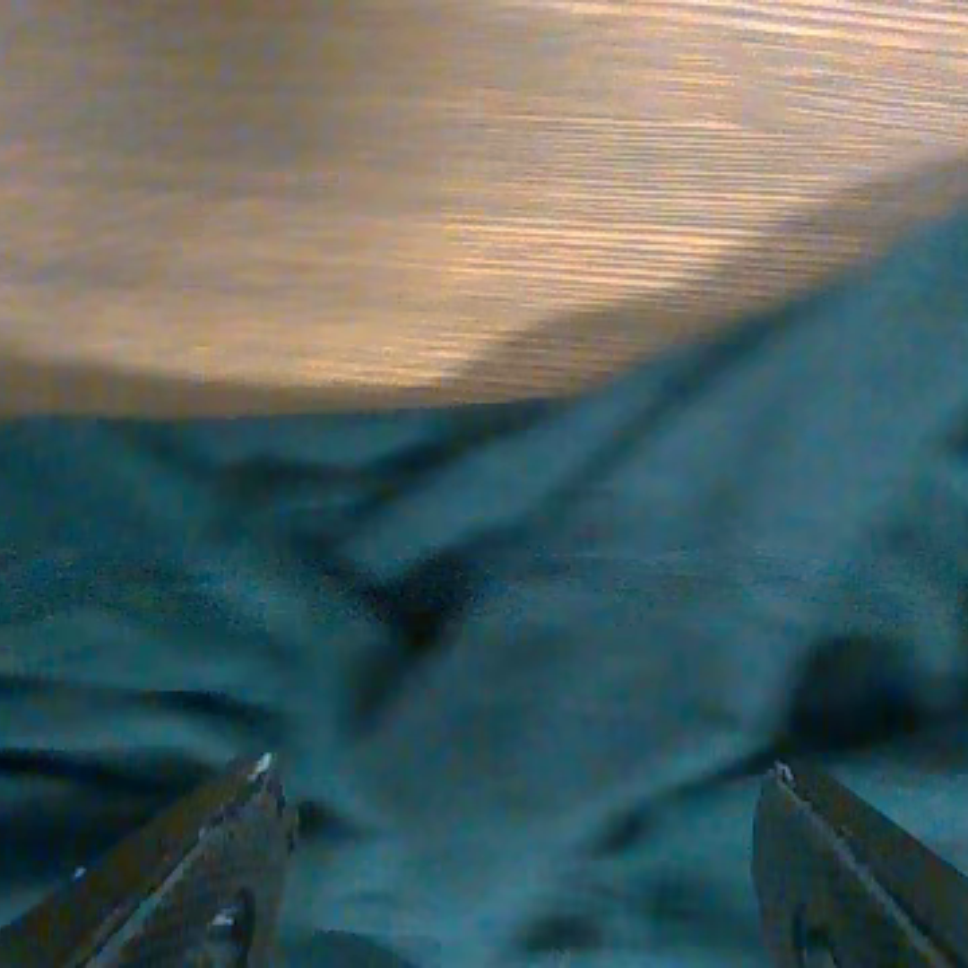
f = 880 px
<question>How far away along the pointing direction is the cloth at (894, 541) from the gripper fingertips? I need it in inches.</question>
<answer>4.2 inches.</answer>
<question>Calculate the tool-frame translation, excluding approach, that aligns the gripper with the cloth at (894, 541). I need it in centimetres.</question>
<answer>Right 8.6 centimetres, then down 2.5 centimetres.</answer>
